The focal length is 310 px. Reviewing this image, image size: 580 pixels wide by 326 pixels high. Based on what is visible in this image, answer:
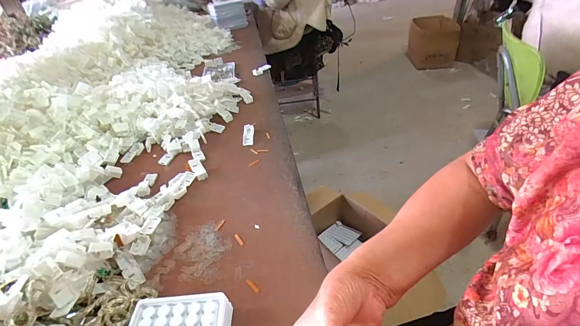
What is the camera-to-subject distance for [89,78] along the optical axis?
0.817 metres

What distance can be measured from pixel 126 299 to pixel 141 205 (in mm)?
151

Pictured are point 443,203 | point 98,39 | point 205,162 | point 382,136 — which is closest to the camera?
point 443,203

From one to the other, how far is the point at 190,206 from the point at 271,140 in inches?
7.91

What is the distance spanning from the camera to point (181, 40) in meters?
1.022

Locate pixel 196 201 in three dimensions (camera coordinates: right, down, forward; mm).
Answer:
(-149, 61, 491)

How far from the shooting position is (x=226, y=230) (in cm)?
43.3

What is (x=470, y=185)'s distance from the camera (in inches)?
13.15

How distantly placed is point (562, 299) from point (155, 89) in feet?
2.358

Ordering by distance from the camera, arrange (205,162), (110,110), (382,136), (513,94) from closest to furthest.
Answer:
(205,162) < (110,110) < (513,94) < (382,136)

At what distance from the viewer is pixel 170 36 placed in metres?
1.020

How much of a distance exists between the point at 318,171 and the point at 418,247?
128.7cm

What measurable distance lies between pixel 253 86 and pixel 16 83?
0.507 m

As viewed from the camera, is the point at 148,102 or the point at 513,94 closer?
the point at 148,102

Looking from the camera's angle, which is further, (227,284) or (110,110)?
(110,110)

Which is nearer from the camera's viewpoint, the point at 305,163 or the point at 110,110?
the point at 110,110

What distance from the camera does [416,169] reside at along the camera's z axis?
5.355 ft

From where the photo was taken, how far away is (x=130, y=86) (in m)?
0.677

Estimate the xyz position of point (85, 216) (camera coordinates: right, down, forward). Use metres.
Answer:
(-0.291, 0.076, 0.438)

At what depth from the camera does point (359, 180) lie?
1558mm

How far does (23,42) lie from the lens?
1.200 metres

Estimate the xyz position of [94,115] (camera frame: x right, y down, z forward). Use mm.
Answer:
(-398, -97, 629)

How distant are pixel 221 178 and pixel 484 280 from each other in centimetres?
39.1
